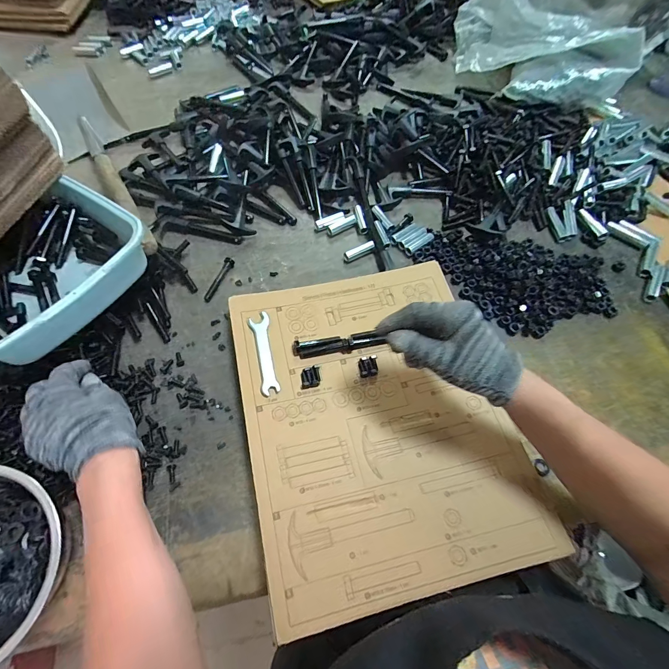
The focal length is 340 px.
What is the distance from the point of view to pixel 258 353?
0.428m

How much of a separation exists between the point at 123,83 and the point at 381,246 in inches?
28.12

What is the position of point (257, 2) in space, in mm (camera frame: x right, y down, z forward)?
(-212, -897, 955)

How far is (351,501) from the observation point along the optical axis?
357 mm

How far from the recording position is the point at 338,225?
1.904ft

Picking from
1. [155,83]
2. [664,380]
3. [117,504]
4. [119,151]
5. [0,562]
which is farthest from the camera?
[155,83]

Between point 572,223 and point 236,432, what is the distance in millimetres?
631

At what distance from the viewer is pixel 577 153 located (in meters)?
0.658

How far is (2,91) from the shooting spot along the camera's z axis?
0.395m

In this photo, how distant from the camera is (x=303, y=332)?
0.450 metres

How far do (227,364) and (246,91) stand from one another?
2.080 feet

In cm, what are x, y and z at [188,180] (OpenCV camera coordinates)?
(-25.0, -26.2, 58.7)

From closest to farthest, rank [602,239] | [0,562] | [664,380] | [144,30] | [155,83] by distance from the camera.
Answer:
[0,562]
[664,380]
[602,239]
[155,83]
[144,30]

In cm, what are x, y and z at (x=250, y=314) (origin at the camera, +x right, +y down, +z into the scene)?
(-11.2, -2.6, 45.3)

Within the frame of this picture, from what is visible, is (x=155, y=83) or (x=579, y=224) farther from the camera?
(x=155, y=83)

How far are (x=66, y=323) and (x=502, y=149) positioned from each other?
0.715 m

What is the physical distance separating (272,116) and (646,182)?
27.36 inches

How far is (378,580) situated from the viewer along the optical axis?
1.061ft

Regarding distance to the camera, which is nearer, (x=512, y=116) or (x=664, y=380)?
(x=664, y=380)

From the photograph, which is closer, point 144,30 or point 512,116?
point 512,116

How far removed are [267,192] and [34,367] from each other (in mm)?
435

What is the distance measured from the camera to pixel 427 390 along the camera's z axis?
42.0 cm

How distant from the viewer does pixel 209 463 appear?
1.284ft
